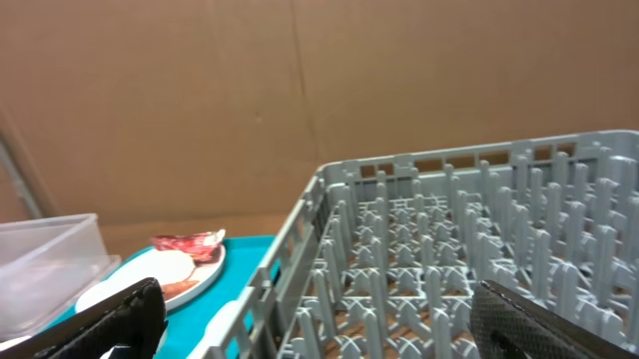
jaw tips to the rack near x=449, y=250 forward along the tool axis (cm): 26.7
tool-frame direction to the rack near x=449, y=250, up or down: down
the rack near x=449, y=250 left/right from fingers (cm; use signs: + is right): +16.9
